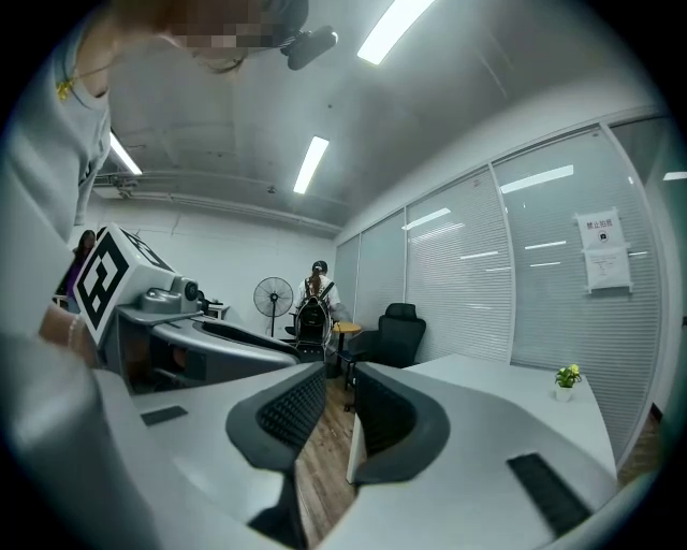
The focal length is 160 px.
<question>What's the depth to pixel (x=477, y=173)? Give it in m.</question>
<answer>I'd say 1.06 meters.</answer>
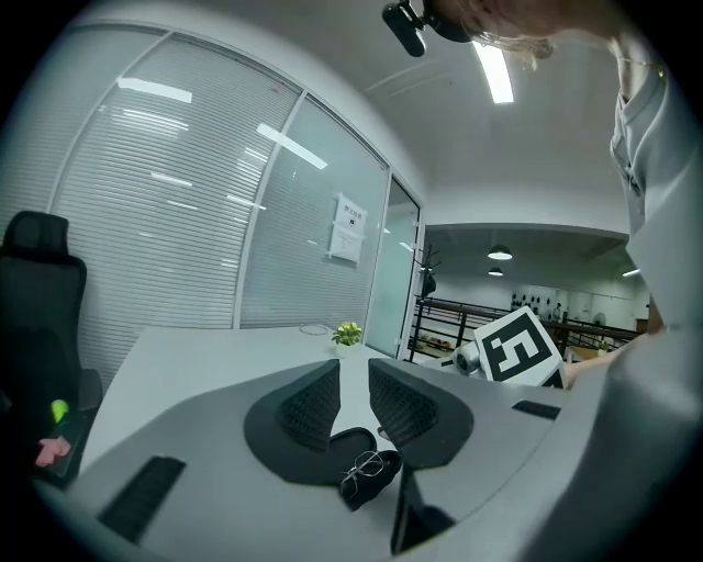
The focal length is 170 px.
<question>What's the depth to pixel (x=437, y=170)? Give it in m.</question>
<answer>I'd say 2.25 meters.</answer>
